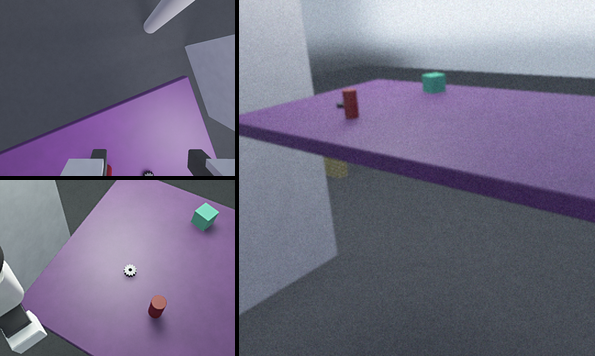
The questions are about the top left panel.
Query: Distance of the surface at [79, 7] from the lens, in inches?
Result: 40.8 inches
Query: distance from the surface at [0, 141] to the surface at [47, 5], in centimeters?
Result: 100.4 centimeters
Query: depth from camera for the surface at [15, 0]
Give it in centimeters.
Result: 102.3 centimeters
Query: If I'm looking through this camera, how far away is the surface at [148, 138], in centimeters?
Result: 39.8 centimeters
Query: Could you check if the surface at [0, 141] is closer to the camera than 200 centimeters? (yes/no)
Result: Yes
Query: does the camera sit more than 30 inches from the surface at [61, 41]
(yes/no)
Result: Yes
